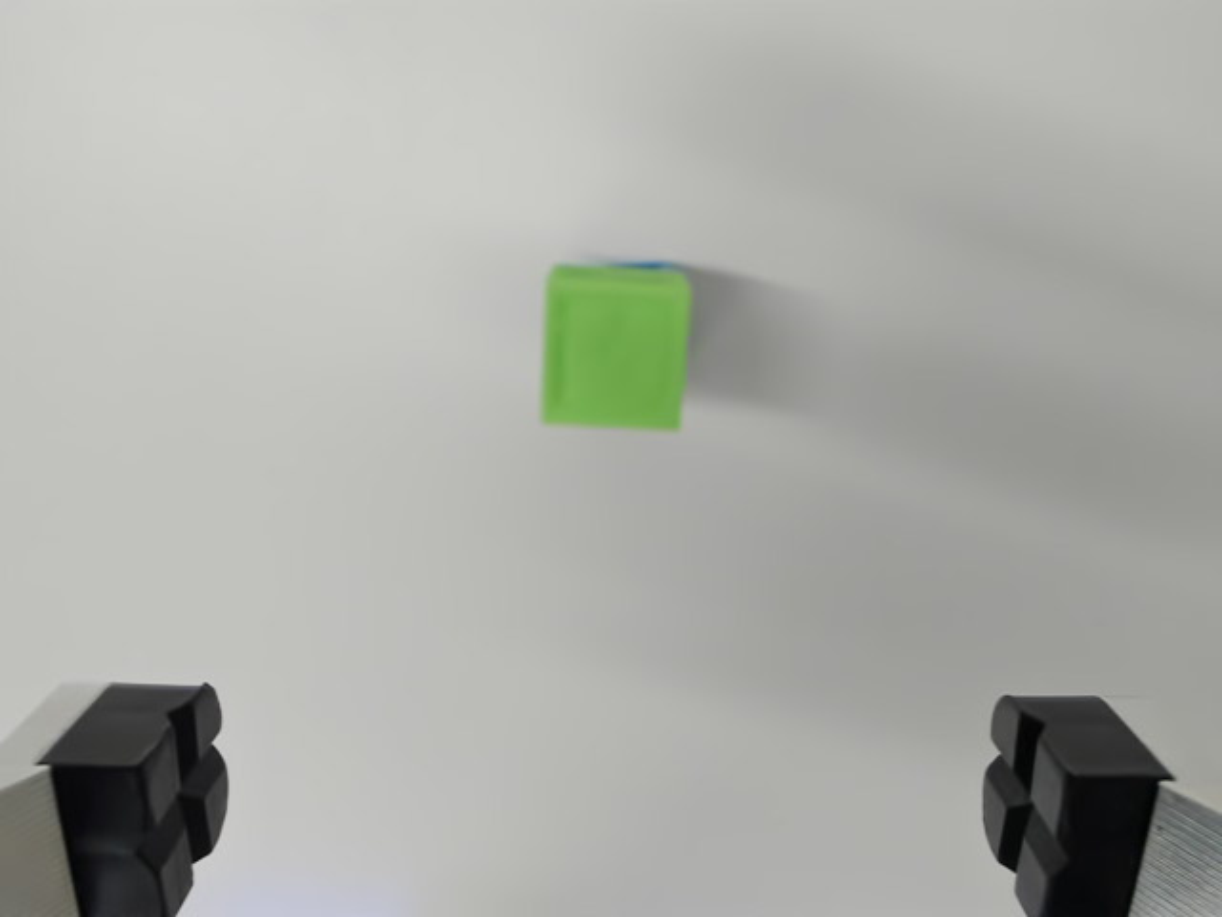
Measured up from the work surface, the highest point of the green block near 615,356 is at 4.2 inches.
